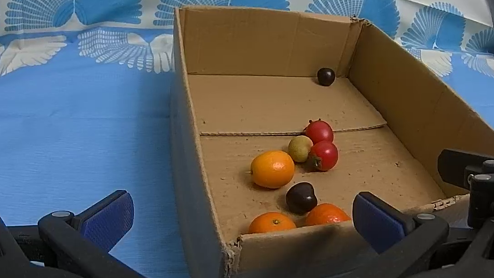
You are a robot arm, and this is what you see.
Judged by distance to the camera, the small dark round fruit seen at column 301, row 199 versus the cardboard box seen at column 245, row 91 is closer.
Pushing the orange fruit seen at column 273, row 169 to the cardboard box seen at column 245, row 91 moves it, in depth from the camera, farther
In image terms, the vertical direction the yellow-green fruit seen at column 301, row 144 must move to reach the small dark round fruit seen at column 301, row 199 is down.
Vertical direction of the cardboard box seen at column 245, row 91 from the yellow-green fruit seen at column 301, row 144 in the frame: up
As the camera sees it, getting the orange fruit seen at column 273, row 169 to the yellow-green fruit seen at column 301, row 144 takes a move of 3.4 cm right, 1.8 cm up and 4.8 cm forward.
